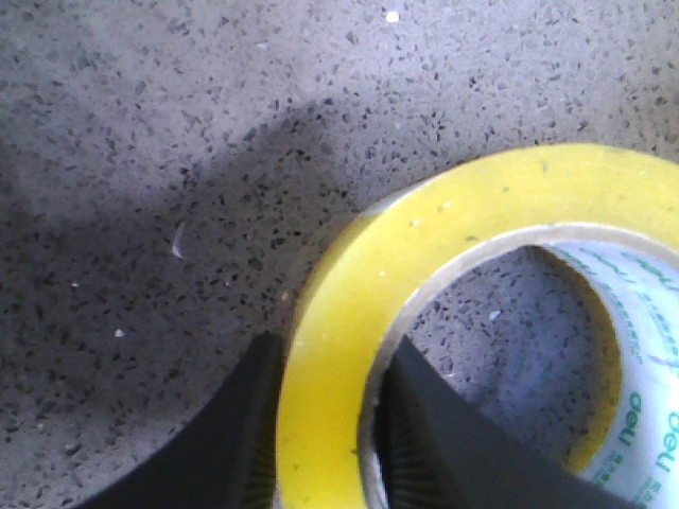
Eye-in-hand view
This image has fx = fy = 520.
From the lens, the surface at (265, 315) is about 5.7 inches away.
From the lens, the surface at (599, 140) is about 6.2 inches away.
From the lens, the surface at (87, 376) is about 5.4 inches away.
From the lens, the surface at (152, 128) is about 5.6 inches away.
